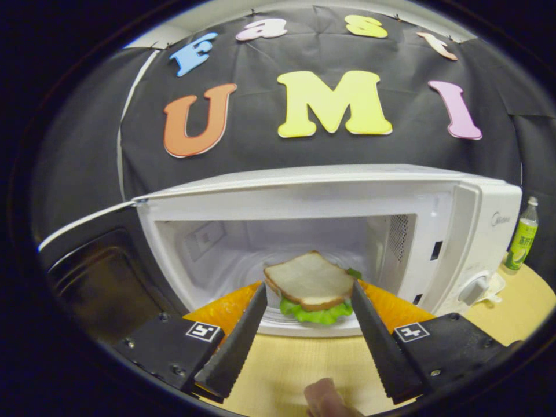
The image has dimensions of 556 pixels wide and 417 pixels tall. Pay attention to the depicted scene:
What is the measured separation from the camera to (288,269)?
0.927ft

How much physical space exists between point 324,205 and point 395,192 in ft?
0.191

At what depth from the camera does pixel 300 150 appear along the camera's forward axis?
50.1cm

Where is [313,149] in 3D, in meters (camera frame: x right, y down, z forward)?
(0.095, -0.191, 0.495)

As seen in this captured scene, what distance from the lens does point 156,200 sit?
0.552ft

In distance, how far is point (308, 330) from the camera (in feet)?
0.658

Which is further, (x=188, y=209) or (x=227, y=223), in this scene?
(x=227, y=223)

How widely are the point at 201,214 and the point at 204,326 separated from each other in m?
0.115

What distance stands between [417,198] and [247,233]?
0.386 m

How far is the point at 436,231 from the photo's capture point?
0.394ft

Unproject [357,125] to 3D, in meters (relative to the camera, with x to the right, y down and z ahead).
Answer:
(0.220, -0.275, 0.448)

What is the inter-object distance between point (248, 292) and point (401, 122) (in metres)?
0.611

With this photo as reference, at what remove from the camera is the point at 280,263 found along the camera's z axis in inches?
11.97

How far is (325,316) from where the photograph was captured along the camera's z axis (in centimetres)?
18.6

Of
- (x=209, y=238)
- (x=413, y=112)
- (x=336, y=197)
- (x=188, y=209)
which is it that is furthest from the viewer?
(x=413, y=112)

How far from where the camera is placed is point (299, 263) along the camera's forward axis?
0.298 m

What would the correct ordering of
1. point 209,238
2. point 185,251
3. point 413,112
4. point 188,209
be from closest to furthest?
point 188,209, point 185,251, point 209,238, point 413,112

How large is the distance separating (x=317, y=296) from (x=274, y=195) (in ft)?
0.540

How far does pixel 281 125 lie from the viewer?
0.482 m

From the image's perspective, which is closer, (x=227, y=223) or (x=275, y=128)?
(x=227, y=223)

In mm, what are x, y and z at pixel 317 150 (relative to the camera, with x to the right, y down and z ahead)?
(109, -187, 494)

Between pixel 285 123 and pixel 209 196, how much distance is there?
42.6 cm

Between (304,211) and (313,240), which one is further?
(313,240)
